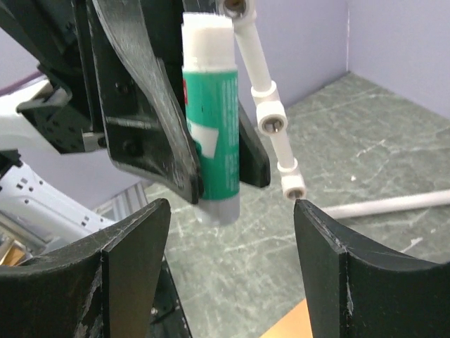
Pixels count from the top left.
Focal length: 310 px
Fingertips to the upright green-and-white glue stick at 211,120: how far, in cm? About 5.6 cm from the upright green-and-white glue stick at 211,120.
